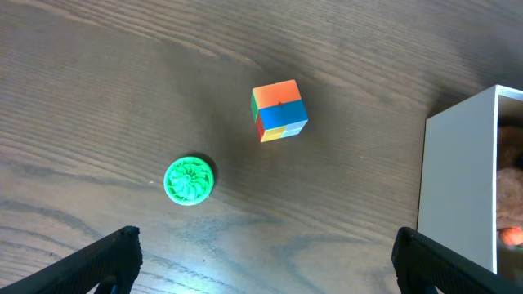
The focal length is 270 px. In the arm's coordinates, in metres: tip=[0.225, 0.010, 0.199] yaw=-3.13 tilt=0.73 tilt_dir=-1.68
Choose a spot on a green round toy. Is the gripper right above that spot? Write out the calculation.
Green round toy: pixel (189, 176)
Spot straight below the gripper: (241, 227)
Offset right in the image: about -0.056 m
Offset up in the image: about 0.052 m
Image right, in the arm's axes = (cos(yaw), sin(yaw)) = (cos(-3.13), sin(-3.13)) = (-1.000, -0.012)
Image up, in the arm's axes = (-sin(yaw), cos(yaw)) = (0.012, -1.000)
Move = offset right * image right + offset up * image up = -0.056 * (-1.000, -0.012) + 0.052 * (0.012, -1.000) = (0.057, -0.051) m
Target = tip + move = (0.225, 0.010) + (0.057, -0.051) = (0.282, -0.041) m
Length of the move = sqrt(0.057^2 + (-0.051)^2) = 0.076 m
Lined up (within 0.02 m)? 0.076 >= 0.02, so no
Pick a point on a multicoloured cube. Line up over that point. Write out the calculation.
Multicoloured cube: pixel (280, 117)
Spot straight below the gripper: (241, 227)
Offset right in the image: about 0.036 m
Offset up in the image: about 0.113 m
Image right, in the arm's axes = (cos(yaw), sin(yaw)) = (cos(-3.13), sin(-3.13)) = (-1.000, -0.012)
Image up, in the arm's axes = (-sin(yaw), cos(yaw)) = (0.012, -1.000)
Move = offset right * image right + offset up * image up = 0.036 * (-1.000, -0.012) + 0.113 * (0.012, -1.000) = (-0.035, -0.113) m
Target = tip + move = (0.225, 0.010) + (-0.035, -0.113) = (0.190, -0.103) m
Length of the move = sqrt((-0.035)^2 + (-0.113)^2) = 0.118 m
Lined up already (within 0.02 m)? 0.118 >= 0.02, so no
